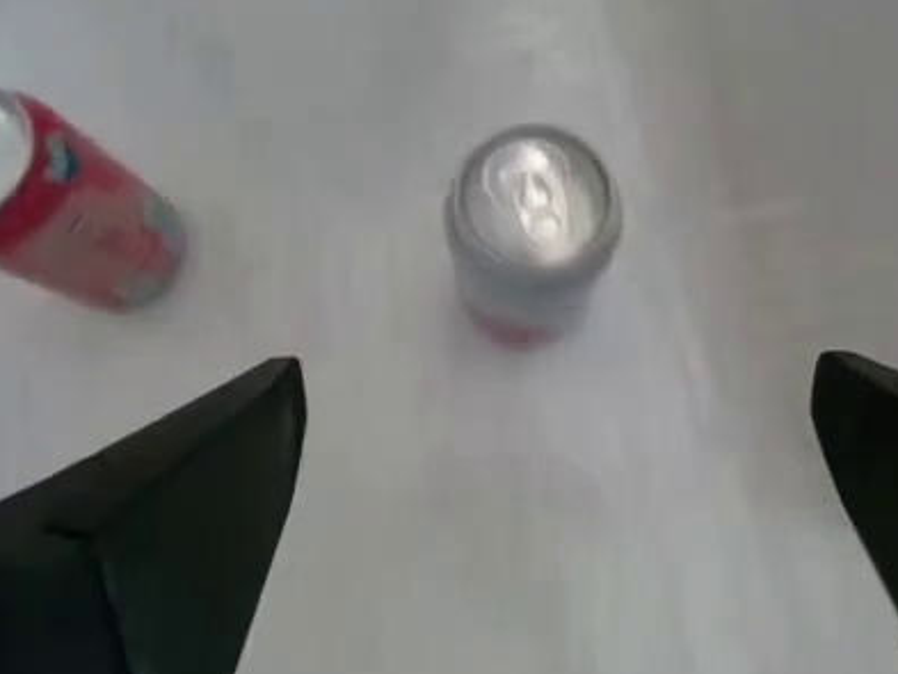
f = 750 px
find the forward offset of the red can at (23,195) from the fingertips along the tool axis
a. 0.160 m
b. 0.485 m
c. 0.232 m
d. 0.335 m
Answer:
a.
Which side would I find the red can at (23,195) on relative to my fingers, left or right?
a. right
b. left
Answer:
b.
